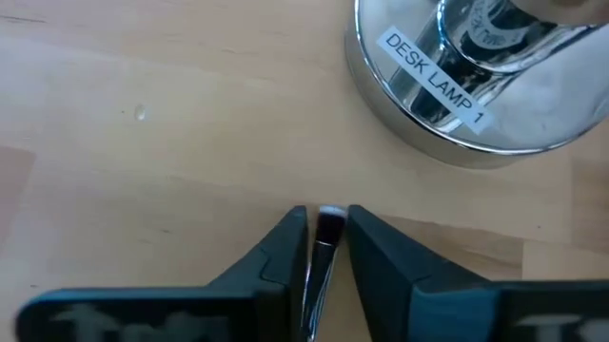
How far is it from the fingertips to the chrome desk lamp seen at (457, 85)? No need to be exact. 6 centimeters
